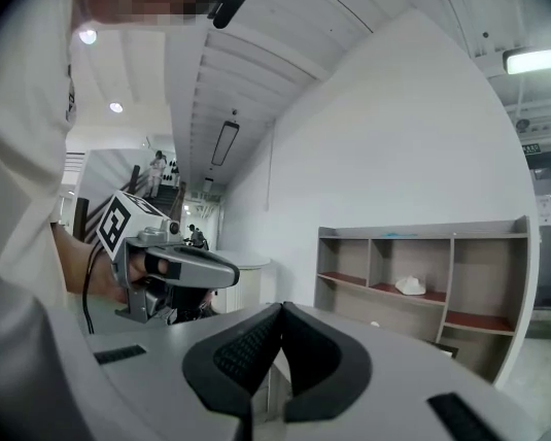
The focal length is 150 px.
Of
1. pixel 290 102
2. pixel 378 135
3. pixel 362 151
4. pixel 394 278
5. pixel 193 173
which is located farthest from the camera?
pixel 193 173

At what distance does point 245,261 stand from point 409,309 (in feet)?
3.891

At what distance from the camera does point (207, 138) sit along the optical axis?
2.518m

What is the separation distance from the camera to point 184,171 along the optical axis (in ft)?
11.816

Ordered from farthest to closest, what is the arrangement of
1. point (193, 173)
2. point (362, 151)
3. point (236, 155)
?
1. point (193, 173)
2. point (236, 155)
3. point (362, 151)

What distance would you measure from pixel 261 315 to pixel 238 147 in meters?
3.146

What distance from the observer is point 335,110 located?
3.339 ft

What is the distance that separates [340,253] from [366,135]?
2.386ft

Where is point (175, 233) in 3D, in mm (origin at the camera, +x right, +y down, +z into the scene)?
(-157, 19, 224)

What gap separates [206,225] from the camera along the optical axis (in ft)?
17.676

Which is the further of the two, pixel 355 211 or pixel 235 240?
pixel 235 240

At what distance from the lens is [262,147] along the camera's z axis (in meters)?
2.383

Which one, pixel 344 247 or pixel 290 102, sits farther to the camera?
pixel 290 102

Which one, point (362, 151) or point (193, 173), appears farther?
point (193, 173)

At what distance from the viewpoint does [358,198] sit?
79.5 cm

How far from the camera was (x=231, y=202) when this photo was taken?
3933 mm

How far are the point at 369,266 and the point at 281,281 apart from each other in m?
0.982

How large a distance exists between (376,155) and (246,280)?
126.3 centimetres

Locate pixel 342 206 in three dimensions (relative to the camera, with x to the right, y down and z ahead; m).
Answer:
(0.406, -0.087, 0.893)

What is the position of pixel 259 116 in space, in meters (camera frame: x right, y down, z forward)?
(-0.251, -1.469, 1.997)

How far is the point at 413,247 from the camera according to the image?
50.8 cm

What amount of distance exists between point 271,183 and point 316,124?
2.809 ft

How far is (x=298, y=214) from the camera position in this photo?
4.247ft
